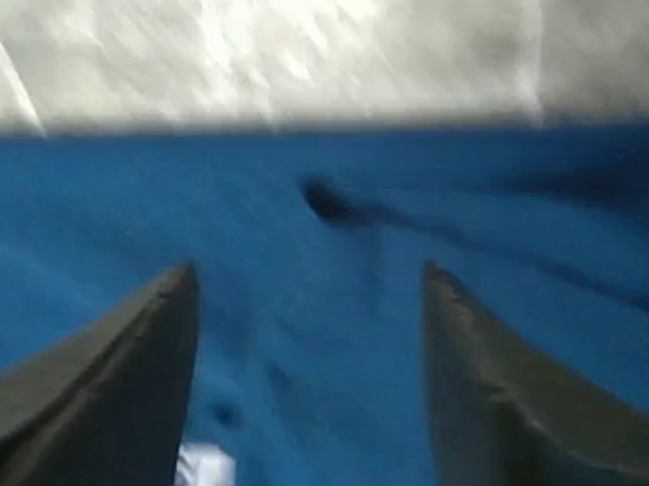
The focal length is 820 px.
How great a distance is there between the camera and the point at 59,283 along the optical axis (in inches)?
9.79

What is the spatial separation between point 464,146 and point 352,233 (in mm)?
38

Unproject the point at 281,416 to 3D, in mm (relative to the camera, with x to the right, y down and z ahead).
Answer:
(-12, 49, 239)

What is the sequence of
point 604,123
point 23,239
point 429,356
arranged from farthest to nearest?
point 23,239 → point 604,123 → point 429,356

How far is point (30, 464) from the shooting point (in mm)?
73

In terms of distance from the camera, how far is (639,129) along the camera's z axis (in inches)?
6.63

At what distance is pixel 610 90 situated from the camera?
16.7 centimetres

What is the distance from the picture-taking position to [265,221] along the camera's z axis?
213 mm

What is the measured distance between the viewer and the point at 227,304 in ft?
0.752

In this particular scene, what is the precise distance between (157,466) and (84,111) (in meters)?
0.125

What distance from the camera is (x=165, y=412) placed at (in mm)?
126

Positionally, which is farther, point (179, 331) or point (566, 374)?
point (179, 331)

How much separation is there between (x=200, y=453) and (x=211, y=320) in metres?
0.052

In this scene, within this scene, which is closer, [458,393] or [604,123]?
[458,393]

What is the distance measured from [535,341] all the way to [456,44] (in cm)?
7.4

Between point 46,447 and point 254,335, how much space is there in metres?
0.154

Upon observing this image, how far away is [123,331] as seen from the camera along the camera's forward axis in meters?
0.111

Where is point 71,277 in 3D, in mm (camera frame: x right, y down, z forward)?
(-75, 10, 245)

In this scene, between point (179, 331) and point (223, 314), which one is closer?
point (179, 331)

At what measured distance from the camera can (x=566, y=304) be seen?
0.192m

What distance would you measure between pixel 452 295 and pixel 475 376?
3.3 cm

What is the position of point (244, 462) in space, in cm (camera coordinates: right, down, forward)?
(-2.4, 6.6, 25.2)

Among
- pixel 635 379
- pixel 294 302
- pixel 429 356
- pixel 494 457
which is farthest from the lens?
pixel 294 302
